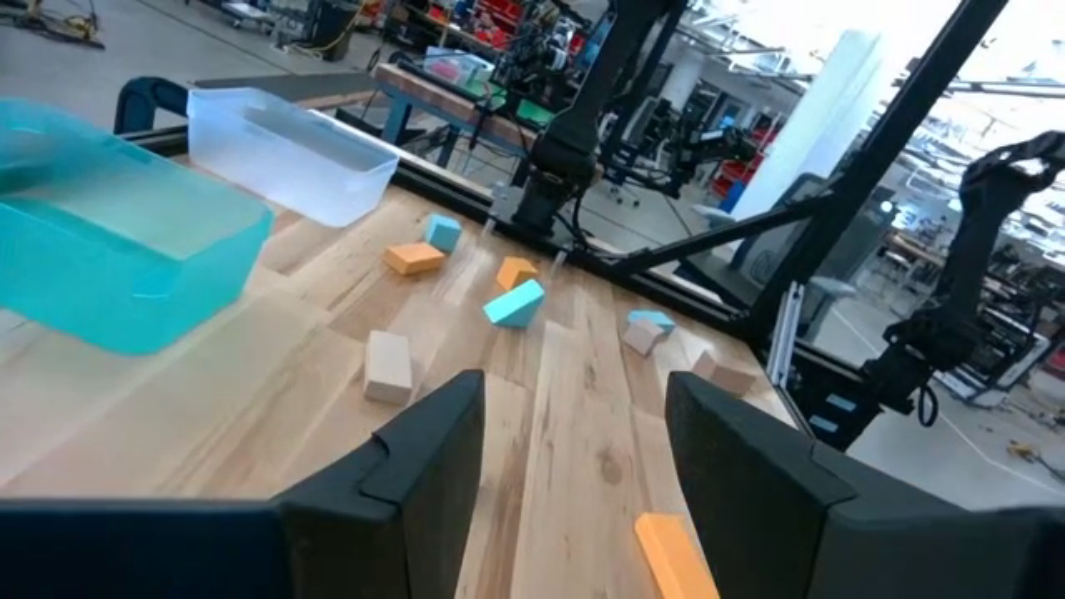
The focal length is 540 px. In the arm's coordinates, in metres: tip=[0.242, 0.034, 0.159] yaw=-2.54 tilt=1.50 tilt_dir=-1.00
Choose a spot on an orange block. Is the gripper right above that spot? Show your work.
Orange block: at (674, 549)
Going straight down, the gripper lands: below the image
Offset right in the image ≈ 0.157 m
Offset up in the image ≈ 0.152 m
Image right, in the arm's axes = (cos(yaw), sin(yaw)) = (cos(-2.54), sin(-2.54)) = (-0.824, -0.566)
Image up, in the arm's axes = (-sin(yaw), cos(yaw)) = (0.566, -0.824)
Move = offset right × image right + offset up × image up = 0.157 × (-0.824, -0.566) + 0.152 × (0.566, -0.824) = (-0.043, -0.214) m
Goal = tip + move = (0.242, 0.034) + (-0.043, -0.214) = (0.199, -0.180) m
Length of the move = √((-0.043)² + (-0.214)²) = 0.218 m
Lined up (within 0.02 m)? 0.218 ≥ 0.02, so no
